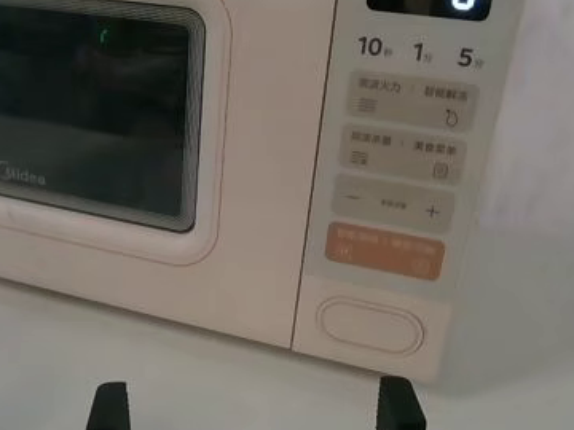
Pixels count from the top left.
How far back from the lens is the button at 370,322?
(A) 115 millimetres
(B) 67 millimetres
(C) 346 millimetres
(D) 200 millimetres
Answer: C
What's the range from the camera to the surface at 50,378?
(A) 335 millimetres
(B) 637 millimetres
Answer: A
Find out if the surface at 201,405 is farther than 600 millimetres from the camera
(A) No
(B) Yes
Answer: A
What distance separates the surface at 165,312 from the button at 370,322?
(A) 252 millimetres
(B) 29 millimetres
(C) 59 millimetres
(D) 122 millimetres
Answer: D
